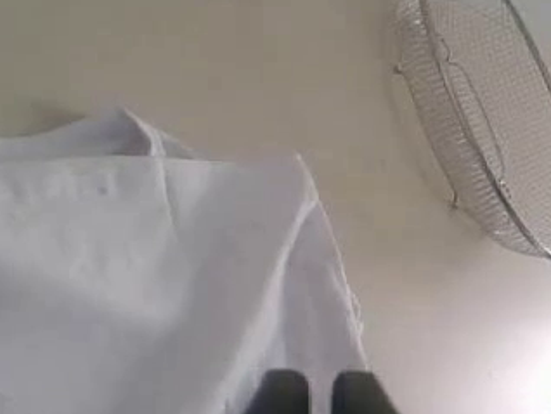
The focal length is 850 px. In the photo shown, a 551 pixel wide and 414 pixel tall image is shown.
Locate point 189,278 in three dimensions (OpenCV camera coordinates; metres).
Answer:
(-0.046, 0.038, 0.460)

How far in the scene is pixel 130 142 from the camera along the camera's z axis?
0.47 metres

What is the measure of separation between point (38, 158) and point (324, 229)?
18.2 centimetres

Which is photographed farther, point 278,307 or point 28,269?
point 278,307

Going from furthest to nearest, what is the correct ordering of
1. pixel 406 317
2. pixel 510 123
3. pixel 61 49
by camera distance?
pixel 510 123 > pixel 406 317 > pixel 61 49

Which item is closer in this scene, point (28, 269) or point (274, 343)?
point (28, 269)

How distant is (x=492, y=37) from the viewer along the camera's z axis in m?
0.83

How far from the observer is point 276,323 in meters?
0.48

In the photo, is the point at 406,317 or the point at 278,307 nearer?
the point at 278,307

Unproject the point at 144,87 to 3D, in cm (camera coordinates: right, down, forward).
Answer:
(-7.5, -6.9, 50.8)

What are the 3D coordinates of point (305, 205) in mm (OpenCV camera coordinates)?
(19, -1, 532)

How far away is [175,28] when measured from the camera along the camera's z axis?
54.8 centimetres

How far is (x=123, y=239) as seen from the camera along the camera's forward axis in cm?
43.7

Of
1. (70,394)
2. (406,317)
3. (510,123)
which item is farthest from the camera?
(510,123)

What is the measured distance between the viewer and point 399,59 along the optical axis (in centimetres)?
74.7

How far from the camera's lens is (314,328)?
0.50 metres

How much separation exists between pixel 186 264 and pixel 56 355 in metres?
0.09

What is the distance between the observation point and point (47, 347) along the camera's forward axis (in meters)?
0.39

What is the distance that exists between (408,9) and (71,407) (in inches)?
19.82

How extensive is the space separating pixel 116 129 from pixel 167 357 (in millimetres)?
126

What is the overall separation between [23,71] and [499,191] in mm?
373

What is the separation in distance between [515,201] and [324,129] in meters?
0.24

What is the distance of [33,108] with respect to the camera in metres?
0.45
